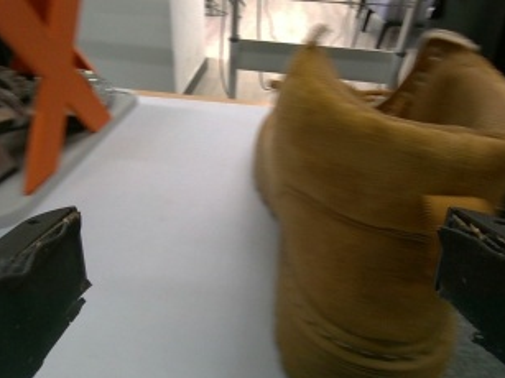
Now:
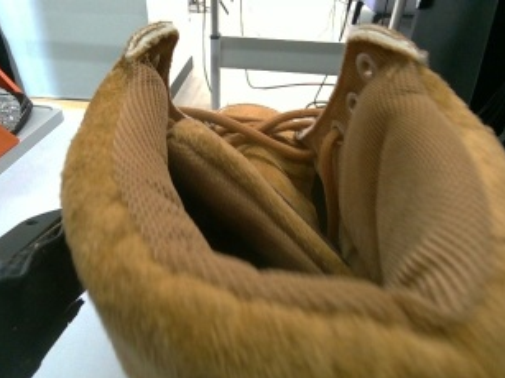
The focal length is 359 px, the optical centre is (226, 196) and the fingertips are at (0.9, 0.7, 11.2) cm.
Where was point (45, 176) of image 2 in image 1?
[137, 145]
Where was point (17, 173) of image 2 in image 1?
[114, 142]
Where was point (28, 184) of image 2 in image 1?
[125, 151]
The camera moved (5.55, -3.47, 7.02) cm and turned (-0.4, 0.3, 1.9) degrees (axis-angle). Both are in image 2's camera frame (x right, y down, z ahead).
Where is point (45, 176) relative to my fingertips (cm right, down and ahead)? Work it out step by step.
In image 1: (137, 145)
Lens distortion: small
Without the rotation = (137, 145) rotated by (0.4, -0.3, -1.9) degrees = (133, 145)
Shift in x = 133 - 45 = 88 px
Pixels from centre = 133 - 226 = -93 px
Depth = (focal length * move right - pixels from centre * move ahead) / shift = (359 * 5.55 - (-93) * 7.02) / 88 = (1992.45 - (-652.86)) / 88 = 2645.31 / 88 = 30.1 cm
Right of the camera = (x - centre x) * depth / focal length = (45 - 226) * 30.1 / 359 = -15.2 cm
Down from the camera = (y - centre y) * depth / focal length = (176 - 196) * 30.1 / 359 = -1.7 cm
Offset = (right, down, depth) - fingertips = (-15.2, -1.7, 30.1) - (0.9, 0.7, 11.2) = (-16.1, -2.4, 18.9) cm
Would closing now pinch that exact spot? no
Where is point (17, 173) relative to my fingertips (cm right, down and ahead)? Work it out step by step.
In image 1: (114, 142)
Lens distortion: small
Without the rotation = (114, 142) rotated by (0.4, -0.3, -1.9) degrees = (110, 143)
Shift in x = 110 - 17 = 93 px
Pixels from centre = 110 - 226 = -116 px
Depth = (focal length * move right - pixels from centre * move ahead) / shift = (359 * 5.55 - (-116) * 7.02) / 93 = (1992.45 - (-814.32)) / 93 = 2806.77 / 93 = 30.2 cm
Right of the camera ~ -17.8 cm
Down from the camera ~ -2.0 cm
Offset = (right, down, depth) - fingertips = (-17.8, -2.0, 30.2) - (0.9, 0.7, 11.2) = (-18.7, -2.7, 19.0) cm
Would closing now pinch that exact spot? no
